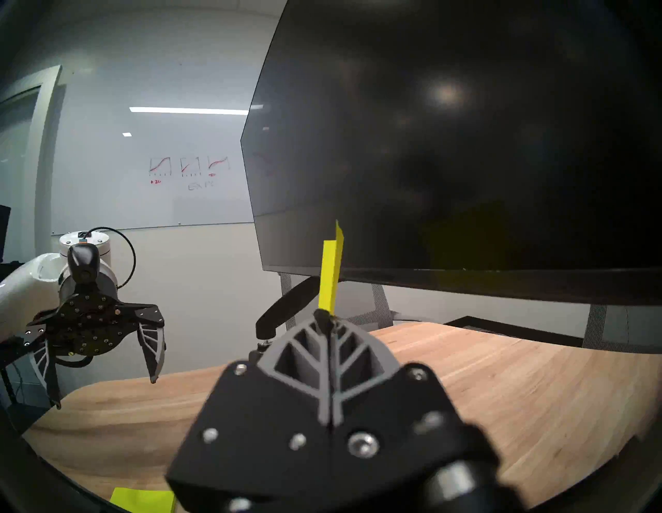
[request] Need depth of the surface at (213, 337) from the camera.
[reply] The depth is 1664 mm.
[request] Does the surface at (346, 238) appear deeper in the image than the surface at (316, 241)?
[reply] No
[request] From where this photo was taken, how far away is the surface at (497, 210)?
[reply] Close to 113 mm.
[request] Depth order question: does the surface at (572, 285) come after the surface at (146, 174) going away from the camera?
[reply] No
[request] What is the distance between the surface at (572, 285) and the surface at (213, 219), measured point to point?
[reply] Looks like 1873 mm.
